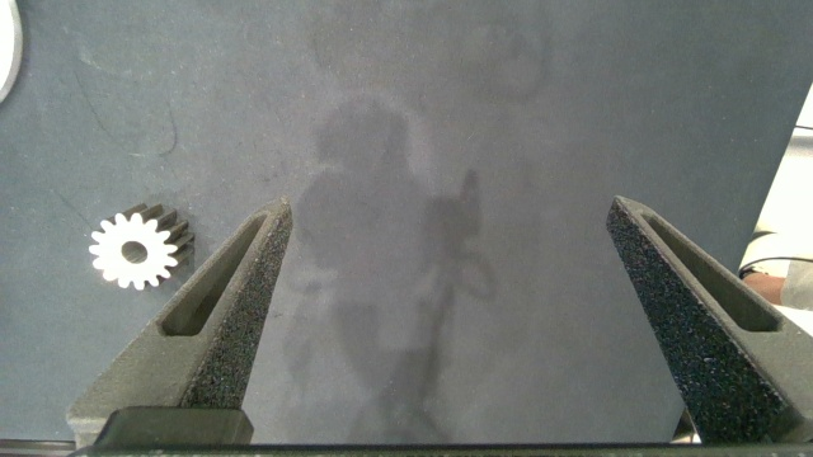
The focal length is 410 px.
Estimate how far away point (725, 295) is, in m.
0.088
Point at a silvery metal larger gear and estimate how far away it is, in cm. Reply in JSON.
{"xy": [142, 248], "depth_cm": 26.8}
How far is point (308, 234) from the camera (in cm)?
29.8
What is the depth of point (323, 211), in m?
0.295
